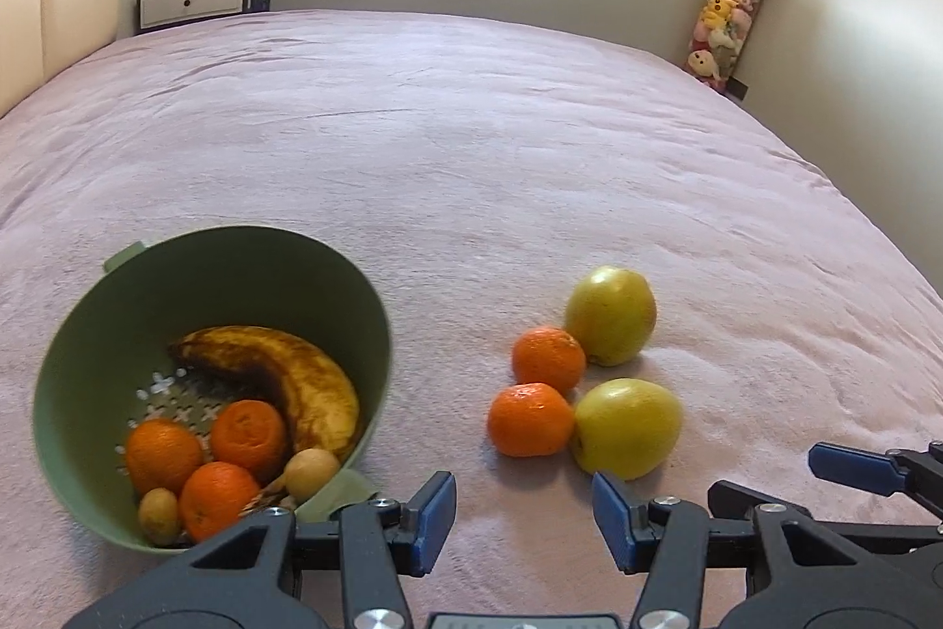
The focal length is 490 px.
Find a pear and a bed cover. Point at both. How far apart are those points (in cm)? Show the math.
Pear: at (612, 311), depth ≈ 31.9 cm
Bed cover: at (475, 161), depth ≈ 51.5 cm
Offset across the image ≈ 22.6 cm
Depth offset = 51.5 - 31.9 = 19.6 cm
Distance = √(offset across the image² + depth offset²) = √(22.6² + 19.6²) = 29.9 cm
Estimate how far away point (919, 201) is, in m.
1.216
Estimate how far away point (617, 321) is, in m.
0.320
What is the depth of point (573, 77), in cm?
85.2
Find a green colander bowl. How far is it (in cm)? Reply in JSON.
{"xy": [110, 373], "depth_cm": 21.0}
